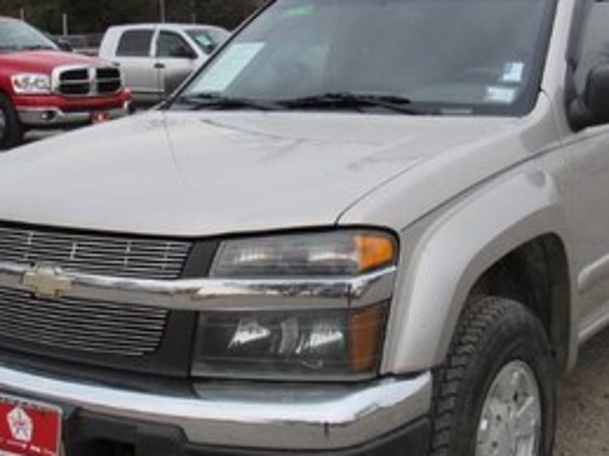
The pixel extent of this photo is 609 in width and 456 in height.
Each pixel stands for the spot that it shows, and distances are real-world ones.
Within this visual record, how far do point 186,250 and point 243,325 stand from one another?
0.23 m

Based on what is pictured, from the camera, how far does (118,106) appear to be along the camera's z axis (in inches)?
579

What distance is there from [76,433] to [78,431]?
0.4 inches

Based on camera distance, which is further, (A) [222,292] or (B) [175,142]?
(B) [175,142]

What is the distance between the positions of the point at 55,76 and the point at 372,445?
39.2 ft

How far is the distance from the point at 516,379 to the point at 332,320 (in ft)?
2.54

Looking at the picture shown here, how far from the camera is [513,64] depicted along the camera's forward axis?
11.7 ft

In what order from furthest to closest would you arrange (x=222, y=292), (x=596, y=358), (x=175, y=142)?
(x=596, y=358), (x=175, y=142), (x=222, y=292)

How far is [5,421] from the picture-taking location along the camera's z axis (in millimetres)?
2831

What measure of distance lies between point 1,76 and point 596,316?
451 inches

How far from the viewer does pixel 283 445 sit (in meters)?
2.49

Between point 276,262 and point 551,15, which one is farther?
point 551,15

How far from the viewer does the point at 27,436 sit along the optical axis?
2.79m

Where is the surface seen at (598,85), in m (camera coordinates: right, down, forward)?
(0.93, -0.45, 3.36)

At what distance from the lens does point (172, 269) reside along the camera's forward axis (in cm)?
263

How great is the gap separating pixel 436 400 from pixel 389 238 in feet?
1.46

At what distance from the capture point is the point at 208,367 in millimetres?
2642

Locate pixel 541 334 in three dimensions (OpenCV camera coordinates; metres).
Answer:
(0.69, 0.31, 3.16)

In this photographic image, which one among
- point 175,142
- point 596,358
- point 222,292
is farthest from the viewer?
point 596,358

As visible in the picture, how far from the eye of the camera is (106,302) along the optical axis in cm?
272

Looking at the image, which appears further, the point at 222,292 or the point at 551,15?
the point at 551,15

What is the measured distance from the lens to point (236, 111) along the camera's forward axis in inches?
151

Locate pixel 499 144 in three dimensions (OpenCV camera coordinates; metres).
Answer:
(0.57, -0.24, 3.10)
